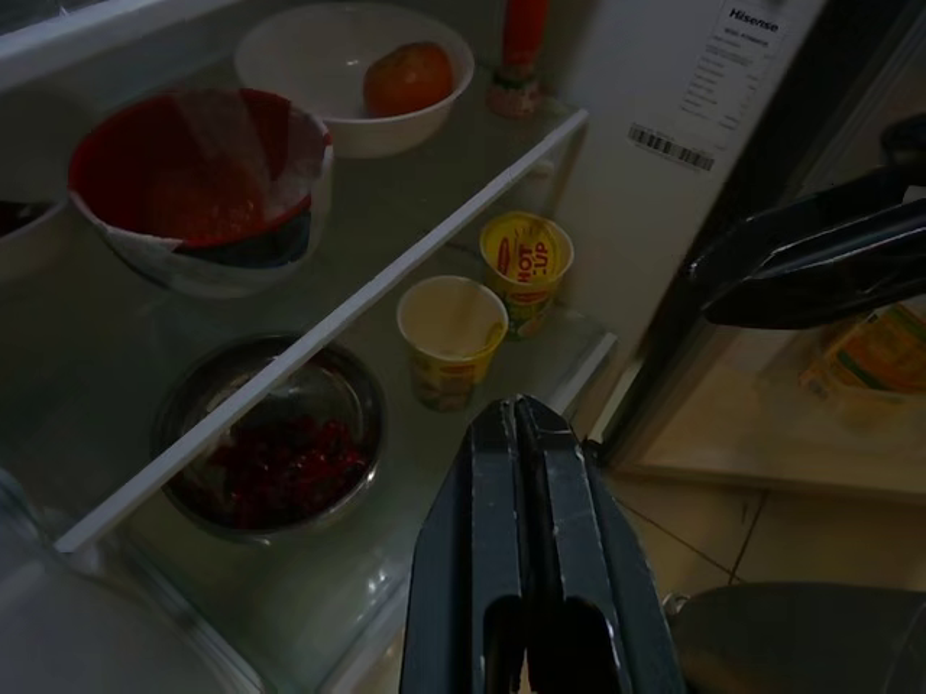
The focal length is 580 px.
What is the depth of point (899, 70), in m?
0.386
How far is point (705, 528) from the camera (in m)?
0.915
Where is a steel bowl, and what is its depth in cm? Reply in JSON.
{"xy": [333, 386], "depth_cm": 56.7}
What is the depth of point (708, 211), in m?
0.495
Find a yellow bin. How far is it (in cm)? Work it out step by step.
Location: (525, 249)
Edge pixels: (507, 215), (549, 308)
Apparent span = √((549 - 507)² + (308 - 215)²) = 102 px
Actual span ≈ 10.9 cm
Depth = focal length · actual span / apparent span = 580 · 10.9 / 102 = 62.0 cm
